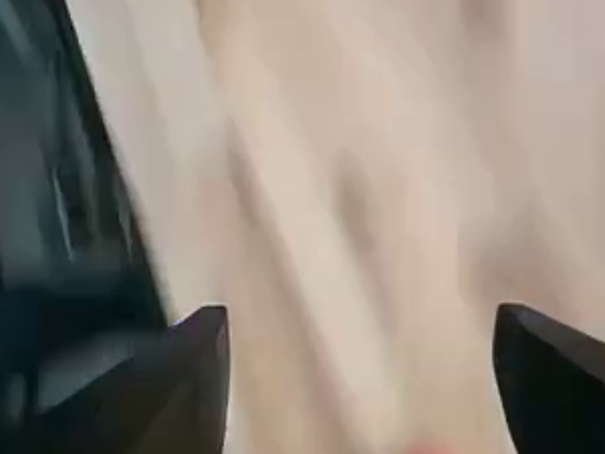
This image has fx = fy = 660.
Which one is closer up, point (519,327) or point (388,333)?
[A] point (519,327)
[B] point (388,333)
A
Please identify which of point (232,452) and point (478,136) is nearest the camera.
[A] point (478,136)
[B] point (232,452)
A
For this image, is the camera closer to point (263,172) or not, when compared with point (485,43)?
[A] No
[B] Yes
A
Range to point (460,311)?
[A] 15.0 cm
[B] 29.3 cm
B
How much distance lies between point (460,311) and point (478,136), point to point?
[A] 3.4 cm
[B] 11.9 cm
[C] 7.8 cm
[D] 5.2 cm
C
